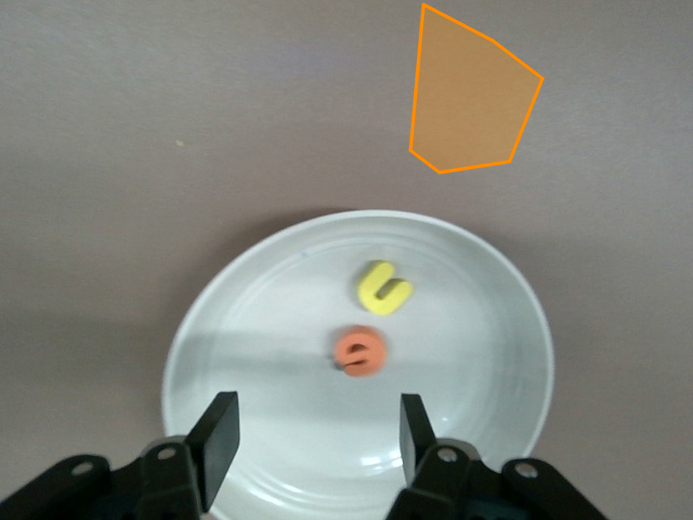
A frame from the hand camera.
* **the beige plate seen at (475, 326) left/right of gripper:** Right
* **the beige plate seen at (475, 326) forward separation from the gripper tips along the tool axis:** 6.7 cm
